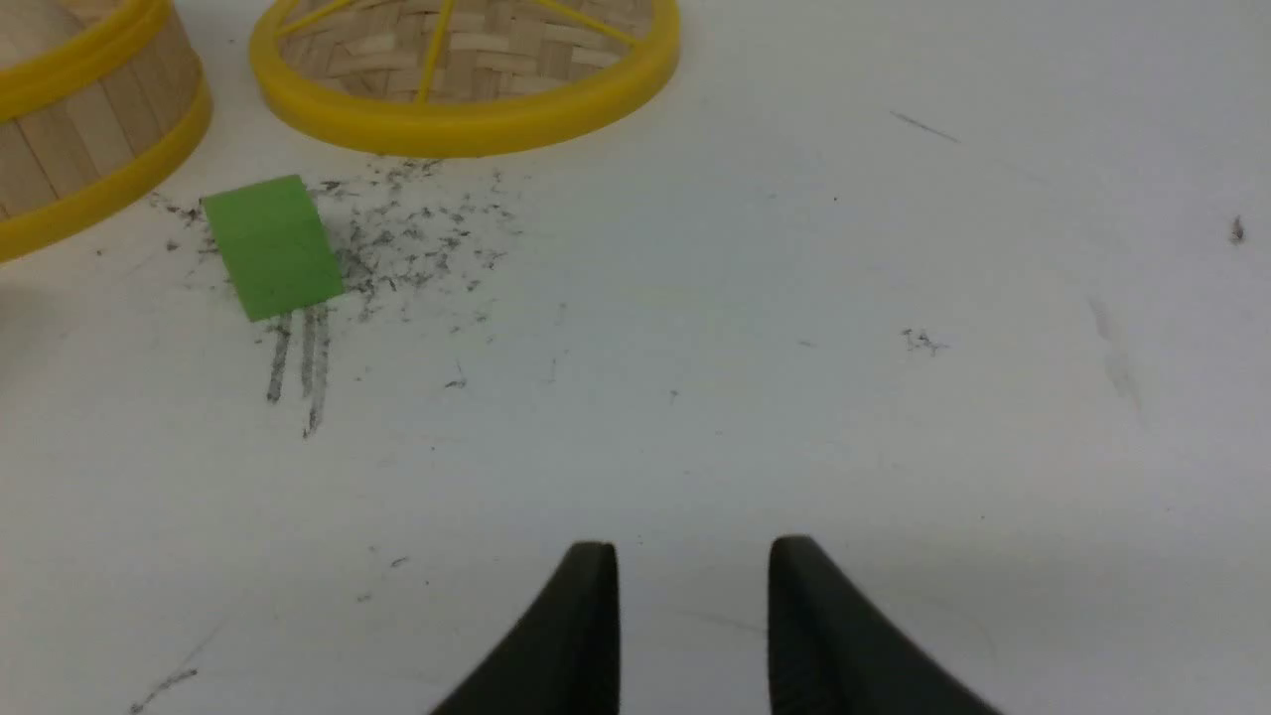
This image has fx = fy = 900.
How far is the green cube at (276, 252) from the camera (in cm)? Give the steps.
True span: about 4.7 cm
Endpoints: (251, 186), (297, 308)
Span in pixels = sqrt((297 - 251)^2 + (308 - 186)^2) = 130 px
Depth = focal length * true span / span in pixels = 900 * 4.7 / 130 = 32.5 cm
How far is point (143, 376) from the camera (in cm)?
31.7
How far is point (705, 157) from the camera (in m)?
0.421
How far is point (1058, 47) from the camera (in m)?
0.500
